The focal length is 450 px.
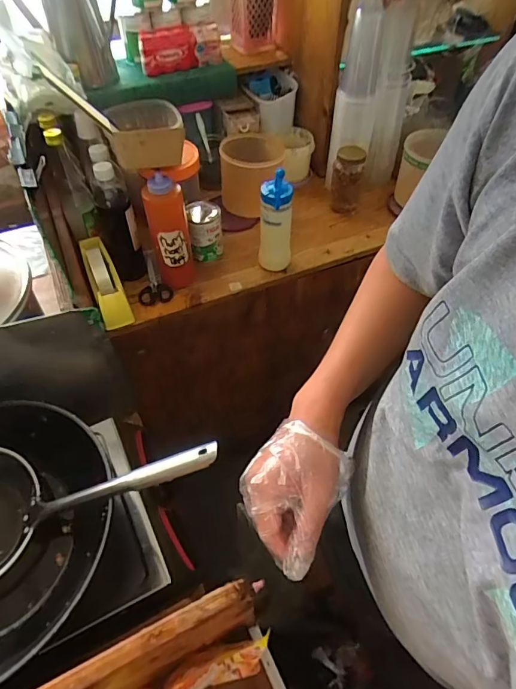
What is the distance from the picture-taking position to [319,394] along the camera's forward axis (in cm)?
43.7

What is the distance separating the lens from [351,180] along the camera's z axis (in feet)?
3.32

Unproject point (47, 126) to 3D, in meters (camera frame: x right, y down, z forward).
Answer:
(-0.375, -0.388, 0.799)

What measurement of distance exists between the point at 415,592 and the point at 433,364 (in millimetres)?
181

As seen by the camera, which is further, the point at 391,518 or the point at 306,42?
the point at 306,42

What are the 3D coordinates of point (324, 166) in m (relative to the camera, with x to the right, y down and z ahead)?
(0.169, -0.454, 1.144)

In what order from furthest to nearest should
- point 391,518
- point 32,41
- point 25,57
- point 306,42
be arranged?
point 306,42 > point 32,41 > point 25,57 > point 391,518

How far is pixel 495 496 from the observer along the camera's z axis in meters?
0.28

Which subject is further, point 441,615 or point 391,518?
point 391,518

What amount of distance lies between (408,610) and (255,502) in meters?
0.15

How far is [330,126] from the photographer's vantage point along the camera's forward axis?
1.06 metres

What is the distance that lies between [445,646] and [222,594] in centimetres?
18.6

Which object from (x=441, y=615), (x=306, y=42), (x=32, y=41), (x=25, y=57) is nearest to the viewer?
(x=441, y=615)

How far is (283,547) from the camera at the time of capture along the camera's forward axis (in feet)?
1.32

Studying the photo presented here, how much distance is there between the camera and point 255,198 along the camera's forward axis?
1023 mm

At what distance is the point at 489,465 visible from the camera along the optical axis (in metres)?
0.28

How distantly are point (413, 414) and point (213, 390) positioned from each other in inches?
33.25

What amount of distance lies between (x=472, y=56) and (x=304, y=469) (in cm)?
117.3

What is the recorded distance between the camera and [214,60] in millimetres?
1055

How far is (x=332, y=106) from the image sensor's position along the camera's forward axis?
1019mm

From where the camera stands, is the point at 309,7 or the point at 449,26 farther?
the point at 449,26

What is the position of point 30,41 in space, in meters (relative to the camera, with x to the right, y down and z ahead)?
(-0.443, -0.590, 0.873)

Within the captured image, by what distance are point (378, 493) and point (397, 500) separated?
2.2cm
